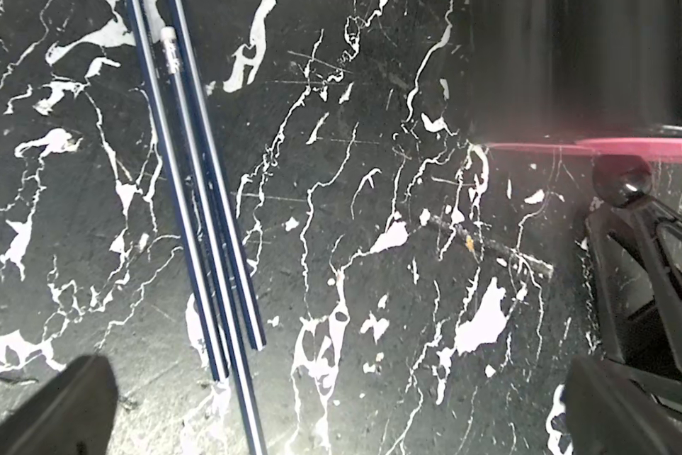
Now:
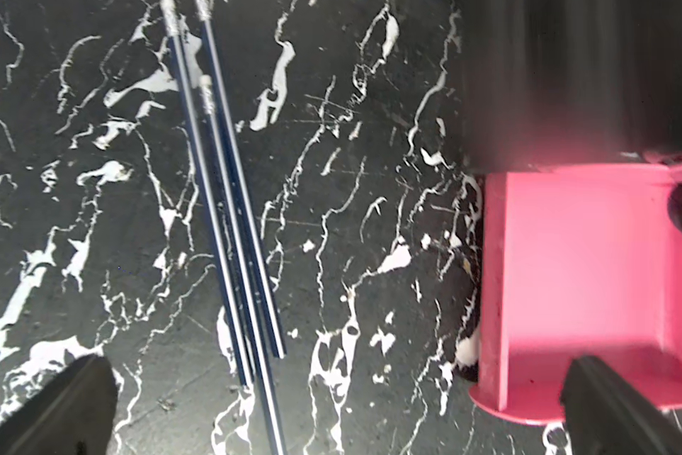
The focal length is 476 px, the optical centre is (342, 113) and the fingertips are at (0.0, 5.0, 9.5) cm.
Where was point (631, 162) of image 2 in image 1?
[677, 136]
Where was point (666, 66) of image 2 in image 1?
out of view
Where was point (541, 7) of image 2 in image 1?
out of view
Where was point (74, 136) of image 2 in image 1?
[10, 99]
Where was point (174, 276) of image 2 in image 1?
[135, 260]
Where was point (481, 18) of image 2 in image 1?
out of view
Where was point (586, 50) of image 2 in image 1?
[624, 0]
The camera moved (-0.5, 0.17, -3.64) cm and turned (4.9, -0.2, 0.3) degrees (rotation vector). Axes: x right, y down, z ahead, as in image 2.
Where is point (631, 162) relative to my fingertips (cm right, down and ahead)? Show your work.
Same point in image 1: (677, 136)
Lens distortion: small
Corrected for the turn = (677, 136) rotated by (-4.9, 0.2, -0.3) degrees = (682, 175)
Parallax in x = 682 − 631 = 51 px
Pixels from centre = 682 − 342 = 340 px
Depth = (focal length × move right − pixels from centre × move ahead) ÷ parallax = (476 × (-0.5) − 340 × (-3.64)) ÷ 51 = (-238 − (-1237.6)) ÷ 51 = 999.6 ÷ 51 = 19.6 cm
Right of the camera = (x − centre x) × depth ÷ focal length = (631 − 342) × 19.6 ÷ 476 = 11.9 cm
Down from the camera = (y − centre y) × depth ÷ focal length = (162 − 113) × 19.6 ÷ 476 = 2.0 cm
Offset = (right, down, depth) − fingertips = (11.9, 2.0, 19.6) − (0.0, 5.0, 9.5) = (11.9, -3.0, 10.1) cm
Would closing now pinch that exact spot? no
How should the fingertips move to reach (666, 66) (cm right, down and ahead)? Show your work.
Same point in image 1: out of view, so can't triangulate
Depth by eye ≈ 17.8 cm
Right of the camera ≈ 12.2 cm
Down from the camera ≈ -1.6 cm
Offset = (right, down, depth) − fingertips = (12.2, -1.6, 17.8) − (0.0, 5.0, 9.5) = (12.2, -6.6, 8.3) cm
Would closing now pinch that exact spot? no
